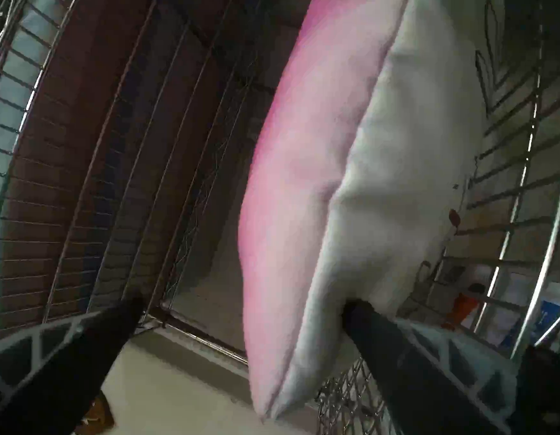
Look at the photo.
Could you estimate how far the surface at x=24, y=285 is from the camera in inches?
11.0 inches
Which one is more in the foreground, the surface at x=102, y=44 or the surface at x=92, y=283?
the surface at x=102, y=44
Determine the distance from the surface at x=92, y=283 to the surface at x=102, y=44. Give it in inches.
11.6 inches
Estimate how far the surface at x=5, y=281 lies from the surface at x=437, y=131 in the physical scene. Give it in inches.
14.6 inches
